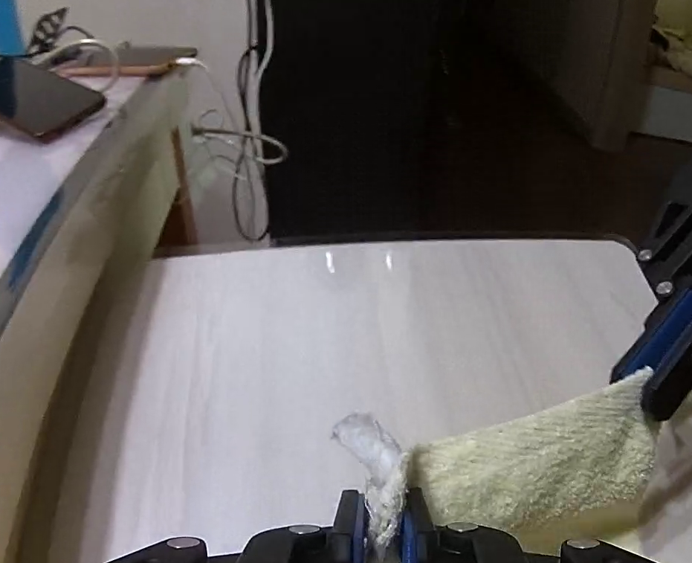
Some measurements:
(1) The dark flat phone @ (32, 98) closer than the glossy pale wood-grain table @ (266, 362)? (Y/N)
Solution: N
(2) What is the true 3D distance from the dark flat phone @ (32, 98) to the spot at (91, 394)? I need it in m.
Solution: approximately 0.276m
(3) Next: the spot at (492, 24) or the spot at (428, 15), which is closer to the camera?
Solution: the spot at (428, 15)
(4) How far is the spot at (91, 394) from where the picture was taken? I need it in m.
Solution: approximately 0.293m
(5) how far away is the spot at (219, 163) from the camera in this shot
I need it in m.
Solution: approximately 0.837m
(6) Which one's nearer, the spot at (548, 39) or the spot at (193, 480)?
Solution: the spot at (193, 480)
